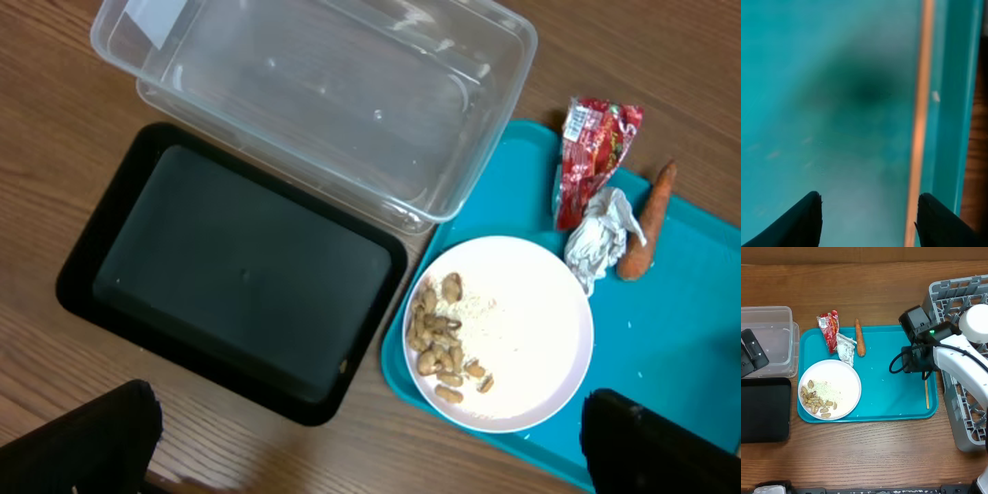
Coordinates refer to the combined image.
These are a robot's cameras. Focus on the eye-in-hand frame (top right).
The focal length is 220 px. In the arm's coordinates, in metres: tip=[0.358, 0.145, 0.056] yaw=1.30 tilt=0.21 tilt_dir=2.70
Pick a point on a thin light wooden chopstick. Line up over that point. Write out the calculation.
Thin light wooden chopstick: at (921, 103)
Going straight down, the gripper lands at: (866, 156)
Offset right in the picture ≈ 0.036 m
Offset up in the picture ≈ 0.036 m
Picture right, in the arm's axes = (cos(yaw), sin(yaw)) = (cos(1.30), sin(1.30)) = (0.267, 0.964)
Picture up, in the arm's axes = (-sin(yaw), cos(yaw)) = (-0.964, 0.267)
Move = offset right * picture right + offset up * picture up = 0.036 * (0.267, 0.964) + 0.036 * (-0.964, 0.267) = (-0.025, 0.044) m
Target = tip + move = (0.358, 0.145) + (-0.025, 0.044) = (0.333, 0.189) m
Distance to move = sqrt((-0.025)^2 + 0.044^2) = 0.051 m
Lined up before moving (within 0.02 m)? 0.051 >= 0.02, so no
